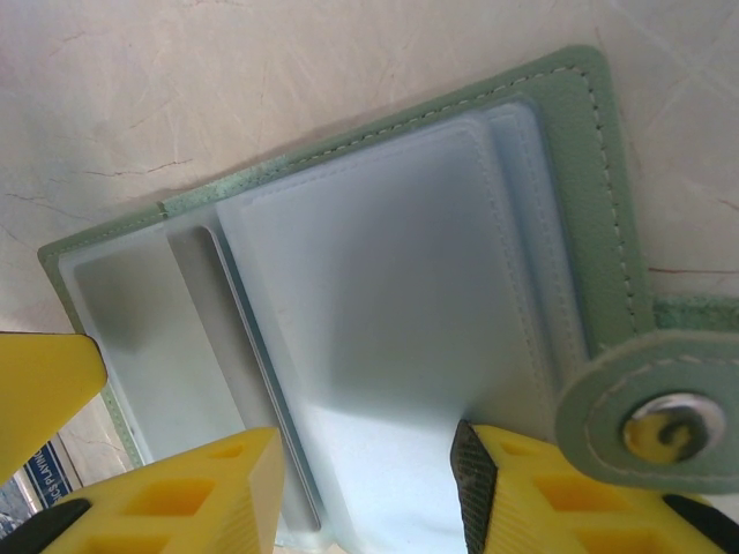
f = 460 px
The surface at (292, 461) is less than 5 centimetres from camera, true? Reply YES or NO.
Answer: NO.
What depth would a depth sensor at the camera report for the surface at (603, 526)?
Answer: 5.6 centimetres.
Determine the additional camera distance of the surface at (107, 110) over the surface at (514, 146).
Answer: 4.5 centimetres.
